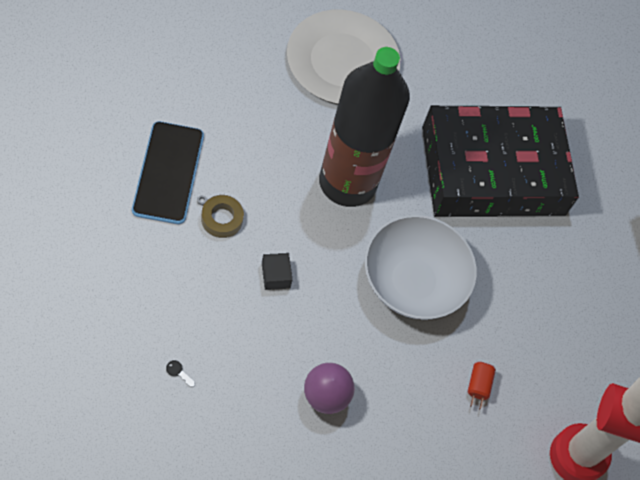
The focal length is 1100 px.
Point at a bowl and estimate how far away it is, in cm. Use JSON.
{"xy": [420, 267], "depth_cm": 157.2}
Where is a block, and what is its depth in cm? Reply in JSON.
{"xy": [276, 271], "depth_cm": 151.2}
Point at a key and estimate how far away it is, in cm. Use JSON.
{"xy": [178, 371], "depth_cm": 145.8}
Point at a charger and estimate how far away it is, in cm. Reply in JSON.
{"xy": [481, 381], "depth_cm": 148.6}
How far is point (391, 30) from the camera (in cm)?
175.7
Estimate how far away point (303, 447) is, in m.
1.438
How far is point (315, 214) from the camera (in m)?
1.592
